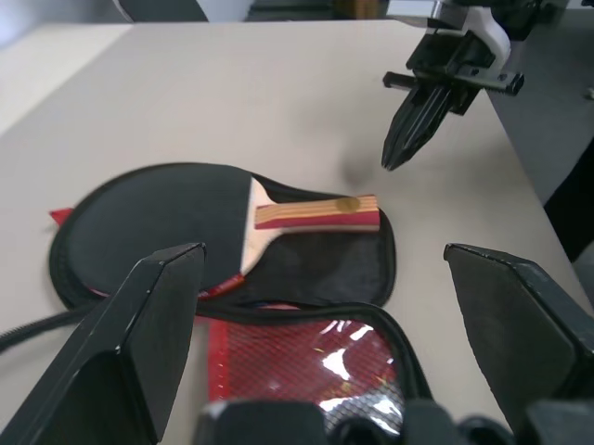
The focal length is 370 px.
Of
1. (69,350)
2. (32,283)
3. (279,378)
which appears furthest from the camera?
(32,283)

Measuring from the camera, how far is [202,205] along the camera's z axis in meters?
0.32

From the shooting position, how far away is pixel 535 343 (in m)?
0.07

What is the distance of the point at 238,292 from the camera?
25.6 cm

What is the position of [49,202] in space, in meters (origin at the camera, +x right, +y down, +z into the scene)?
(-0.227, -0.020, 0.337)

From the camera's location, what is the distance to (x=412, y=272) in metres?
0.27

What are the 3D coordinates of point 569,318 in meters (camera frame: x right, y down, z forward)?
(0.046, 0.016, 0.063)

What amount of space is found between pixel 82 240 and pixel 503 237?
1.084 feet

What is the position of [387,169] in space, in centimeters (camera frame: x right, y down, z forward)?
(6.9, -4.3, 28.6)

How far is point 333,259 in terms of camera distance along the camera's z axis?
27.6 cm

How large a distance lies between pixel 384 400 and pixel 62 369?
0.625 feet

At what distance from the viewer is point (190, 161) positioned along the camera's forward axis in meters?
0.36

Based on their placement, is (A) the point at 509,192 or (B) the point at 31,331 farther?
(A) the point at 509,192

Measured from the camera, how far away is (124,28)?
25.57 inches

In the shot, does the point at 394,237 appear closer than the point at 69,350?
No

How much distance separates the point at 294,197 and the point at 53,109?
0.36m

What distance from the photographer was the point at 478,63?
26.1 cm

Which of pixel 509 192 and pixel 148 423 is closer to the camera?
pixel 148 423

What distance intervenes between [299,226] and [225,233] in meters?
0.06

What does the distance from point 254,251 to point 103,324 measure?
0.21 metres

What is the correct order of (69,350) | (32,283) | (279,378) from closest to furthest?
(69,350), (279,378), (32,283)

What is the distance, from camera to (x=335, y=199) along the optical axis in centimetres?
29.5

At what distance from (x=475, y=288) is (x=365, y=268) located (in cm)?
18.2
